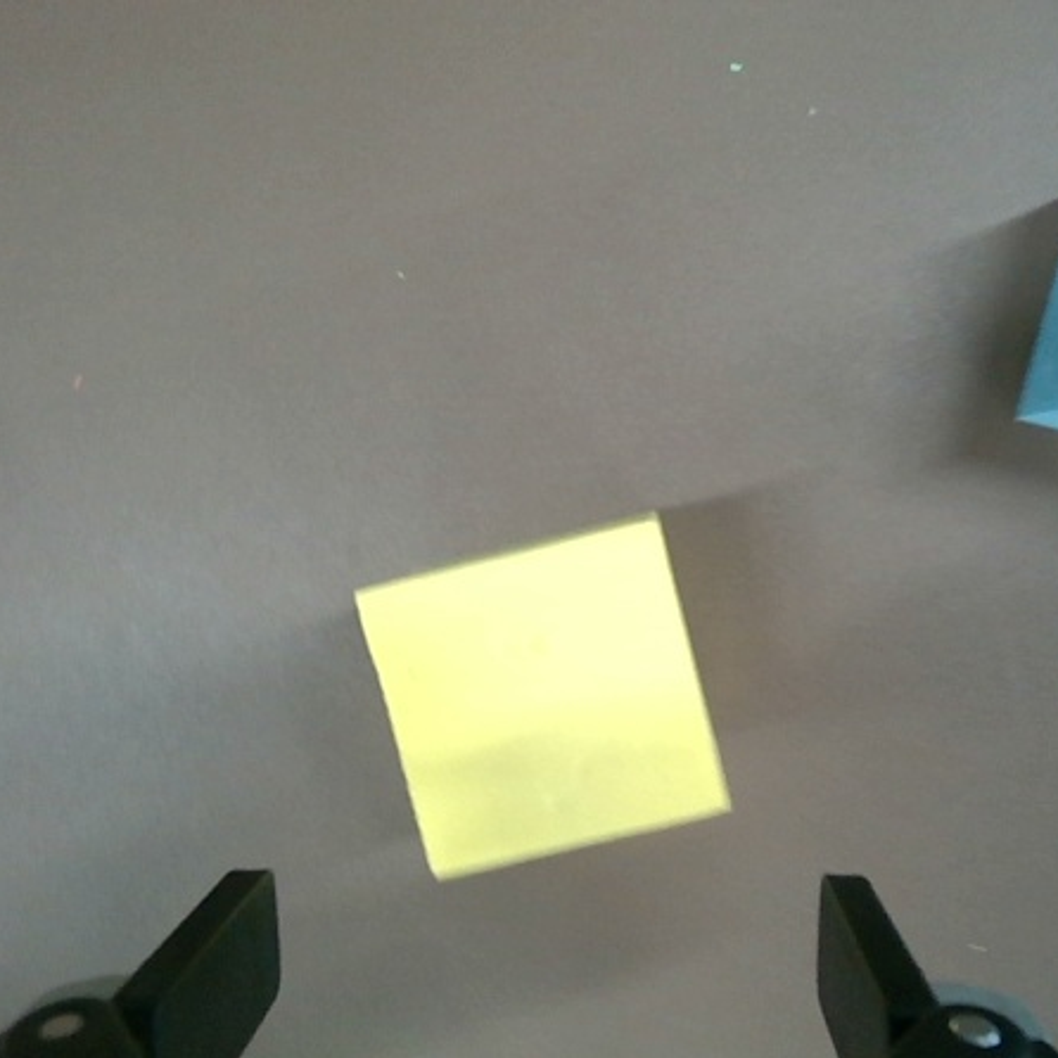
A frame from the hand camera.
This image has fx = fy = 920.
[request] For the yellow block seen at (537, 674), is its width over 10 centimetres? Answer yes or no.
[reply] No
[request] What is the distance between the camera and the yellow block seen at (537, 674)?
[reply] About 17.9 centimetres
